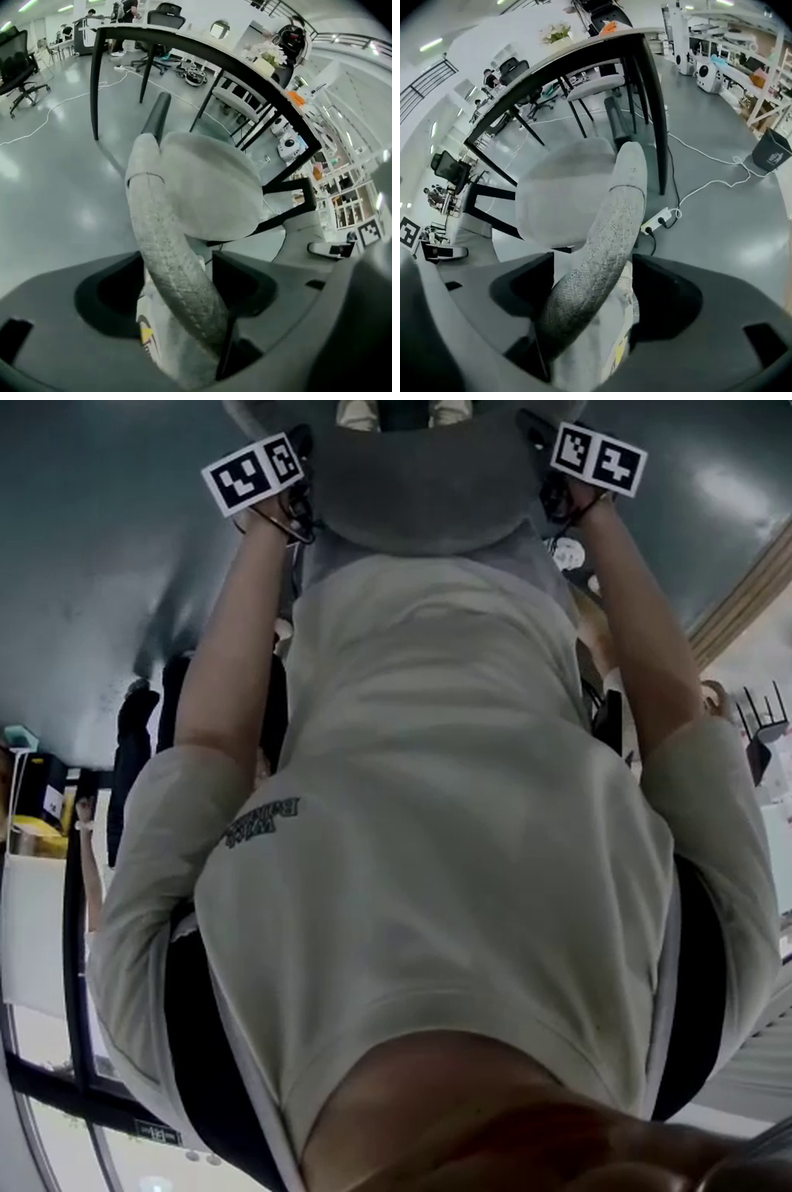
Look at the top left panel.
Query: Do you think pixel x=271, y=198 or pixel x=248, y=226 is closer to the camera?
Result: pixel x=248, y=226
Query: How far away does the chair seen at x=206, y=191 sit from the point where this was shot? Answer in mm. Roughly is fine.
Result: 329 mm
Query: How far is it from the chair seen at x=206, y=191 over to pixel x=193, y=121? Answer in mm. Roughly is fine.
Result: 1094 mm
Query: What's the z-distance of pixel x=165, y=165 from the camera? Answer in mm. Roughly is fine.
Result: 302 mm
